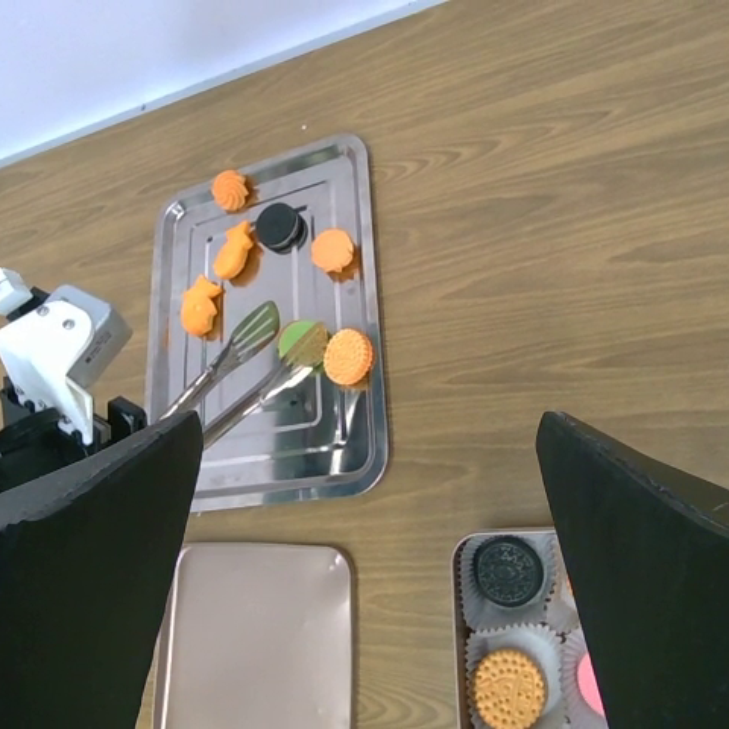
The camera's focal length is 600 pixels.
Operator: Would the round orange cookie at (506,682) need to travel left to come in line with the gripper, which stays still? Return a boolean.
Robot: True
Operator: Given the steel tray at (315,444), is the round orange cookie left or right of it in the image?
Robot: Right.
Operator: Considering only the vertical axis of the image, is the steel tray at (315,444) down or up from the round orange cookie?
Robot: Up.
